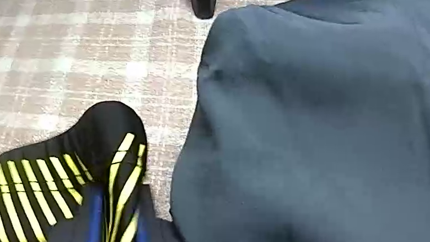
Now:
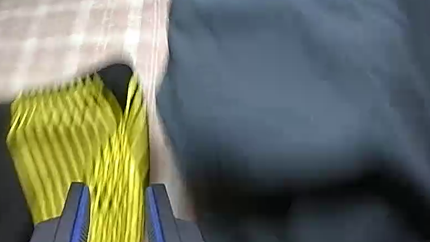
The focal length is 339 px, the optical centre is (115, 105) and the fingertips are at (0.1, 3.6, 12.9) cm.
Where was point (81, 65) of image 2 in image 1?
[68, 99]
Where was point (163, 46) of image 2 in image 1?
[180, 86]
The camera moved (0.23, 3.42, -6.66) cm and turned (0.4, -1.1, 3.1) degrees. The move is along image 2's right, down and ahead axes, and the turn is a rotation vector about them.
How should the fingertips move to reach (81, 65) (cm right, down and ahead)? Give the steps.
Match in image 1: (68, 99)
Lens distortion: small
With the camera's turn undone = (68, 99) rotated by (-0.4, 1.1, -3.1) degrees = (74, 104)
Shift in y = 104 - 65 = 39 px
Pixels from centre = 104 - 105 = -1 px
Depth = (focal length * move down - pixels from centre * move ahead) / shift = (339 * 3.42 - (-1) * (-6.66)) / 39 = (1159.38 - 6.66) / 39 = 1152.72 / 39 = 29.6 cm
Right of the camera = (x - centre x) * depth / focal length = (81 - 115) * 29.6 / 339 = -3.0 cm
Down from the camera = (y - centre y) * depth / focal length = (65 - 105) * 29.6 / 339 = -3.5 cm
From the fingertips = (right, down, depth) - fingertips = (-3.0, -3.5, 29.6) - (0.1, 3.6, 12.9) = (-3.1, -7.1, 16.7) cm
If I closed now, would that point be between the fingertips? no
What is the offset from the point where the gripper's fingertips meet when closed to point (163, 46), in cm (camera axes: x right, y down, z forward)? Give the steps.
Match in image 1: (180, 86)
Lens distortion: small
With the camera's turn undone = (180, 86) rotated by (-0.4, 1.1, -3.1) degrees = (186, 85)
Shift in y = 85 - 46 = 39 px
Pixels from centre = 85 - 105 = -20 px
Depth = (focal length * move down - pixels from centre * move ahead) / shift = (339 * 3.42 - (-20) * (-6.66)) / 39 = (1159.38 - 133.2) / 39 = 1026.18 / 39 = 26.3 cm
Right of the camera = (x - centre x) * depth / focal length = (163 - 115) * 26.3 / 339 = 3.7 cm
Down from the camera = (y - centre y) * depth / focal length = (46 - 105) * 26.3 / 339 = -4.6 cm
From the fingertips = (right, down, depth) - fingertips = (3.7, -4.6, 26.3) - (0.1, 3.6, 12.9) = (3.6, -8.2, 13.4) cm
If I closed now, would that point be between the fingertips? no
